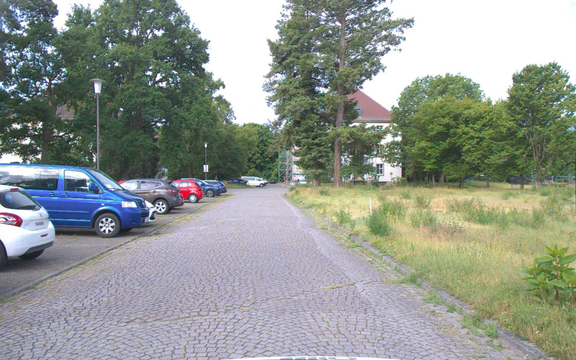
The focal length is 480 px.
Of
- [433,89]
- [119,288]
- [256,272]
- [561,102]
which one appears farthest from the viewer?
[433,89]

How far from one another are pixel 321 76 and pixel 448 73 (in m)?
29.2

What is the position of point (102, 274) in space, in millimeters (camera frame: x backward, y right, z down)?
(-8258, -3243, 1575)

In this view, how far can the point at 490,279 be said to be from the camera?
21.4 feet

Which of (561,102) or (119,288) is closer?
(119,288)

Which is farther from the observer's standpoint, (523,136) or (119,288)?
(523,136)

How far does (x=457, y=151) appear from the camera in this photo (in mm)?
60818

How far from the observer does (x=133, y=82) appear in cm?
6099

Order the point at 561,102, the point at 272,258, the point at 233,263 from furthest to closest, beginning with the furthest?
the point at 561,102 → the point at 272,258 → the point at 233,263

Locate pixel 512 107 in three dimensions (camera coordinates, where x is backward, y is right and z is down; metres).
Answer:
(-43.85, 19.88, -6.03)

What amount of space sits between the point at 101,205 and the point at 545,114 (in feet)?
133

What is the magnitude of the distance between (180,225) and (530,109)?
1471 inches

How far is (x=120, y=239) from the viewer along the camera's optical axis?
13539mm

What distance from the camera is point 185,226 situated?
17.2m

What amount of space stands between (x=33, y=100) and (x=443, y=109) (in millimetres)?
46311

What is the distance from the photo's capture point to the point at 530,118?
4416cm

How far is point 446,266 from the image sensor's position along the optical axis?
7.39 metres

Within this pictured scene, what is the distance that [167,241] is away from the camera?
12.5 meters

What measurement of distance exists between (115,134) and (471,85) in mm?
53303

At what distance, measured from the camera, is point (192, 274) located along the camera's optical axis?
7.88 meters

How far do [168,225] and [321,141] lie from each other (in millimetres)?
38011

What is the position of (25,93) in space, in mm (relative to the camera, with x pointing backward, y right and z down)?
(-48641, -26827, -7971)

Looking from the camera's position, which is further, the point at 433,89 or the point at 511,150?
the point at 433,89
